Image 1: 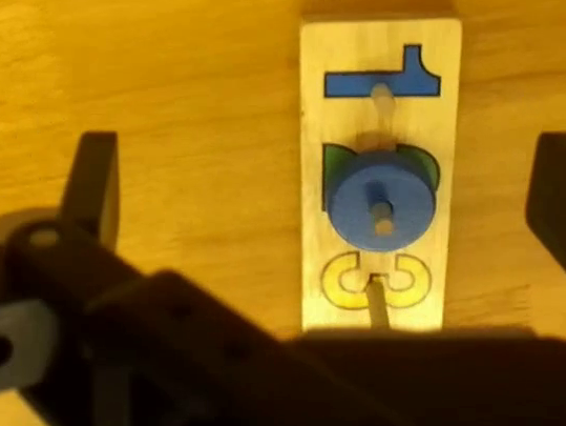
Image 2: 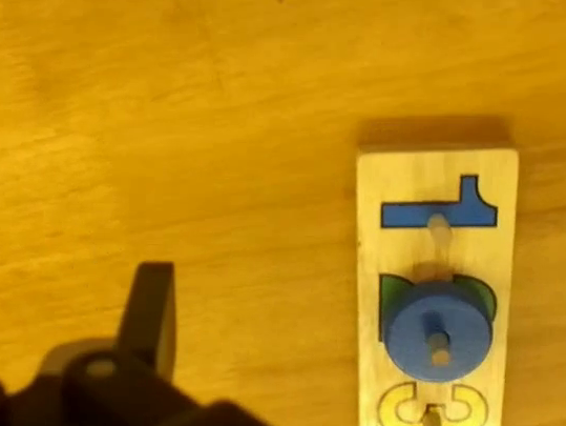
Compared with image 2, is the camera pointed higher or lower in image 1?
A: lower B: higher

A

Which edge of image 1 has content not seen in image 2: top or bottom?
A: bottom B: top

A

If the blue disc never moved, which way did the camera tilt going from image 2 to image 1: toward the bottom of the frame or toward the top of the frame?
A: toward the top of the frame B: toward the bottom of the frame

B

